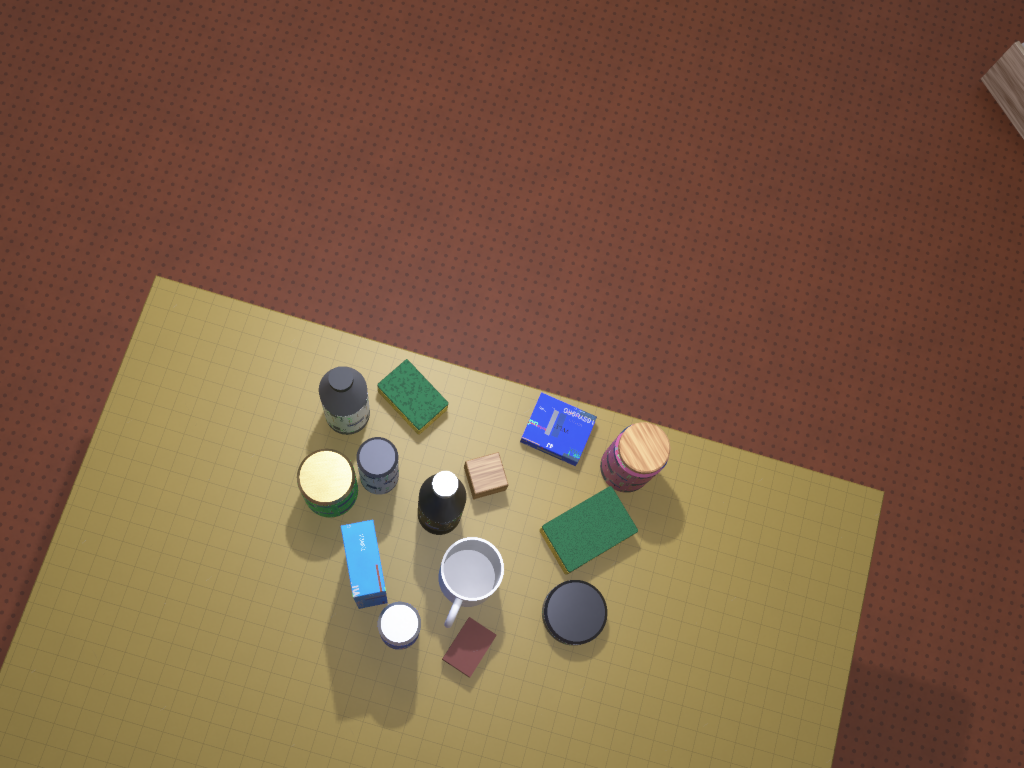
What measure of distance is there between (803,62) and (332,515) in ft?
5.32

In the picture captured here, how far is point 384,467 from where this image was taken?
4.807ft

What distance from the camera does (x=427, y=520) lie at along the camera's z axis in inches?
58.71

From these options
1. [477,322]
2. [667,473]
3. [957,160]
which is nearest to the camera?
[667,473]

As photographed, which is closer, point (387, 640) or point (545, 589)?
point (387, 640)

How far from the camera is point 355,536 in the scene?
138.4cm

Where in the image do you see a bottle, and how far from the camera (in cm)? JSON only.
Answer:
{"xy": [345, 400], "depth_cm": 146.6}

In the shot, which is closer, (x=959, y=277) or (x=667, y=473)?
(x=667, y=473)

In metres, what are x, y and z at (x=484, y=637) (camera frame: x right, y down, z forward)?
(-0.036, 0.333, 1.527)

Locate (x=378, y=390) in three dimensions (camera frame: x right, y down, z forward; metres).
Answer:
(-0.185, 0.009, 1.613)

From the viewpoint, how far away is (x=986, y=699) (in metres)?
2.25

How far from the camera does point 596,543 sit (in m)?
1.56

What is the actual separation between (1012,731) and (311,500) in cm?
153.1

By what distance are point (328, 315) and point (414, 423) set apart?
0.81 meters

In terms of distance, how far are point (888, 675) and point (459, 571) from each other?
3.581 feet

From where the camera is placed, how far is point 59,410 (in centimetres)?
223.3

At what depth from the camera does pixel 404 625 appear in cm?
141.7

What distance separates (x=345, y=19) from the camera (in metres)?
2.50
